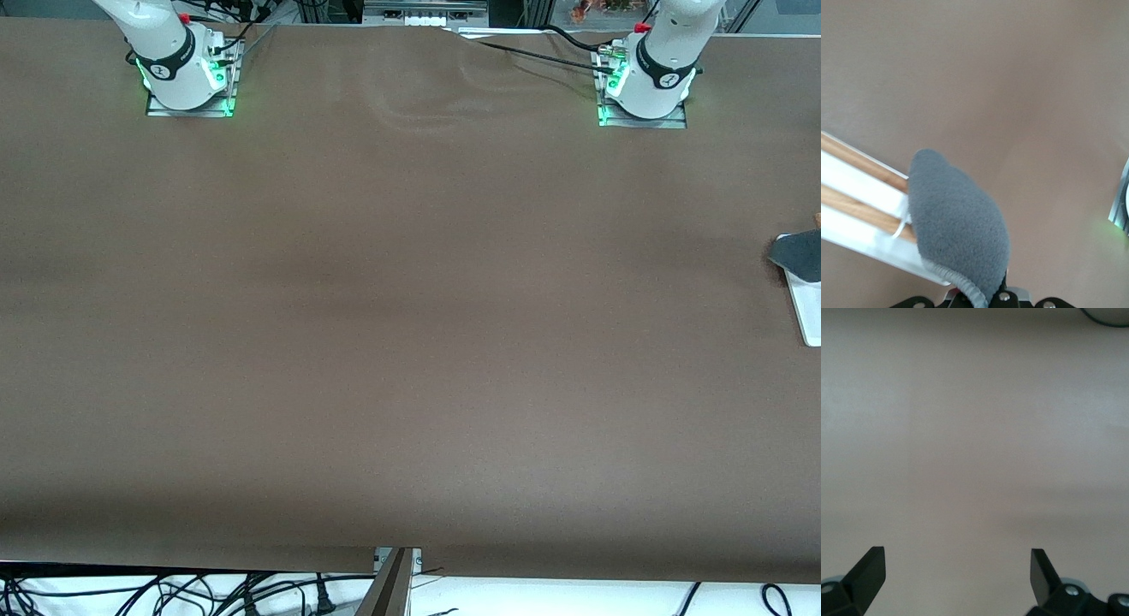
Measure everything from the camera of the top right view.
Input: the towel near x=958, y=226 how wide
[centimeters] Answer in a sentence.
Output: The estimated width of the towel near x=958, y=226 is 5.1 centimeters.
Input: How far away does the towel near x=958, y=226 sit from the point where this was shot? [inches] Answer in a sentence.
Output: The estimated depth of the towel near x=958, y=226 from the camera is 5.7 inches.
